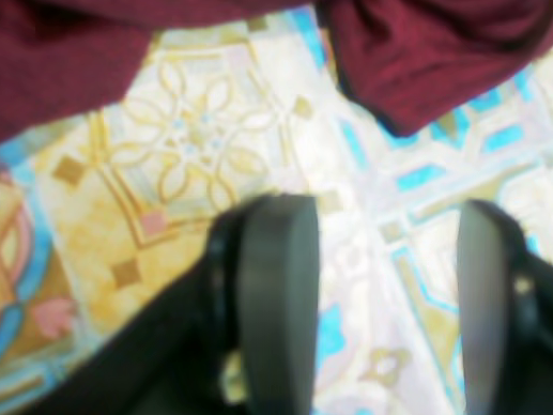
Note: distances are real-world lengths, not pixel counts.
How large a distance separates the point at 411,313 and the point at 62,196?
0.111m

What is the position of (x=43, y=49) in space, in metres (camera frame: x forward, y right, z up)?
(0.177, -0.061, 0.041)

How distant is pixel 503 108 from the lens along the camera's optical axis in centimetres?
22.0

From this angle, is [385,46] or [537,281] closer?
[537,281]

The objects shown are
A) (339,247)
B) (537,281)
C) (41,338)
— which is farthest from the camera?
(339,247)

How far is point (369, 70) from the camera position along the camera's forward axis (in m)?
0.199

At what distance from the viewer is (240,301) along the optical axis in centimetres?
8.7

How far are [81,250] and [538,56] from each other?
0.171 m

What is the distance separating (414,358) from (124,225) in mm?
99

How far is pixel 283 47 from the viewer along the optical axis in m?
0.209

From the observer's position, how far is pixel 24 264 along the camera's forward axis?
0.173m

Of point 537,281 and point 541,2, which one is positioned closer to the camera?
point 537,281

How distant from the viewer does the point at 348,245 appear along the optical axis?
193 millimetres

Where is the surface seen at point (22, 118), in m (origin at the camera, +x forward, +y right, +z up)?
(0.175, -0.066, 0.023)

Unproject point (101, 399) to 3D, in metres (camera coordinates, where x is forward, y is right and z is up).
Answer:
(0.071, -0.020, -0.023)

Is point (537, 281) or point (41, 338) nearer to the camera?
point (537, 281)

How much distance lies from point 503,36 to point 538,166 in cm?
5.0

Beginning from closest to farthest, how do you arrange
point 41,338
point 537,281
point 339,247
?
point 537,281
point 41,338
point 339,247

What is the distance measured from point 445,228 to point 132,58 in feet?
0.372

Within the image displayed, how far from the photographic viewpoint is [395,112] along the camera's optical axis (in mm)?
200

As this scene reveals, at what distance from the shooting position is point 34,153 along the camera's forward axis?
0.599 ft

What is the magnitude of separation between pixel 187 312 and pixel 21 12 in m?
0.126

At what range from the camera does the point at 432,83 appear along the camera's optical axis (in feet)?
0.650
